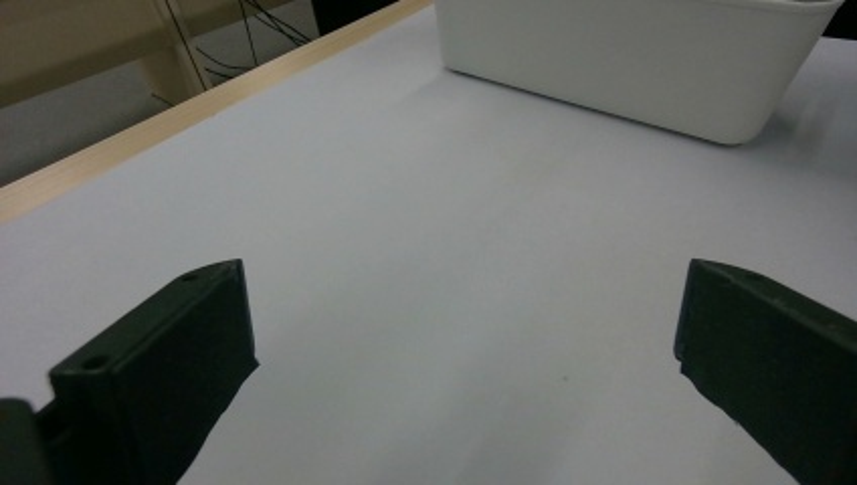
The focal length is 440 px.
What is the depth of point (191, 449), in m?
0.071
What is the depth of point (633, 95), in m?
0.320
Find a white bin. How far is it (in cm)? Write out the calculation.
Position in the image: (682, 65)
Edges: (461, 71), (795, 71)
Size in the image = 795 - 461 = 334 px
Actual size ≈ 24.0 cm
Depth = focal length * actual size / size in the image = 440 * 24.0 / 334 = 31.6 cm
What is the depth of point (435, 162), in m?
0.320
